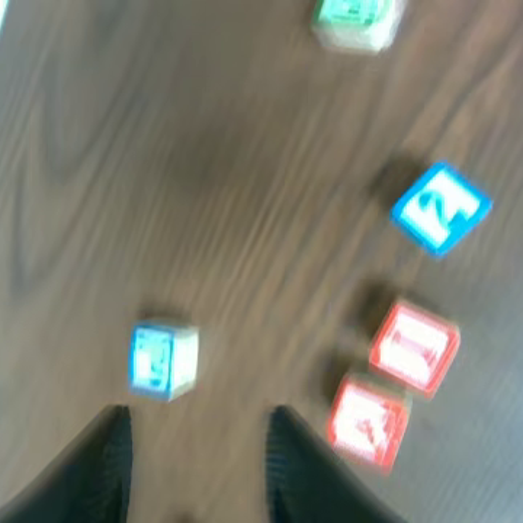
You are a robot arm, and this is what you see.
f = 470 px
Operator: Tell me the width of the blue-topped cube at (442, 208) in the real world. Measure in centimeters. Number only.
Robot: 3.1
